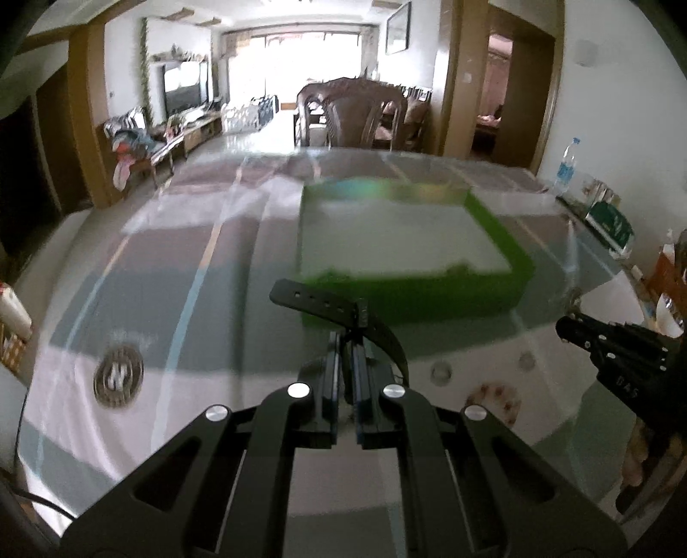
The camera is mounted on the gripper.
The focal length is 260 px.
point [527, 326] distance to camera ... 11.1 in
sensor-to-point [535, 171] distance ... 39.8 in
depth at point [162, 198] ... 19.4 in
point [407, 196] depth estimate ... 15.8 in
